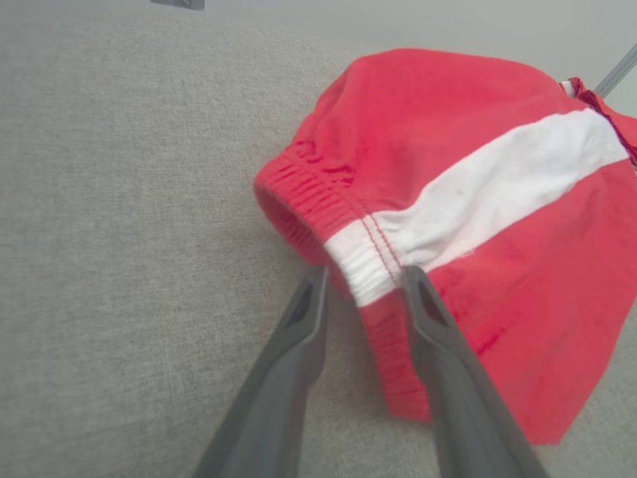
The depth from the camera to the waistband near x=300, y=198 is 11.0 centimeters.
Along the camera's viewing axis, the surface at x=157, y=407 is 11.1 centimeters out.
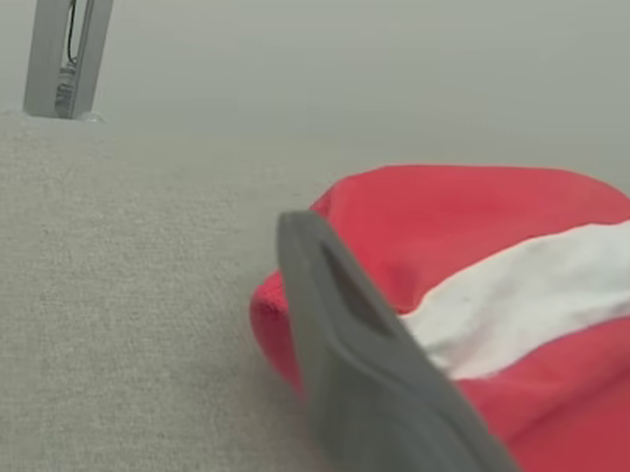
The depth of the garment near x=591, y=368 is 26.0 centimeters.
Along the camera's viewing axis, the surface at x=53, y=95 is 71.3 centimeters out.
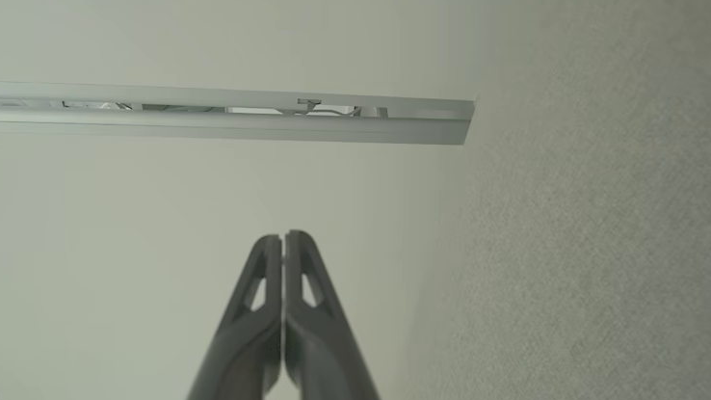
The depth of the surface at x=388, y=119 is 70.7 centimeters.
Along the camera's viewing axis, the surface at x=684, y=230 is 18.1 centimeters out.
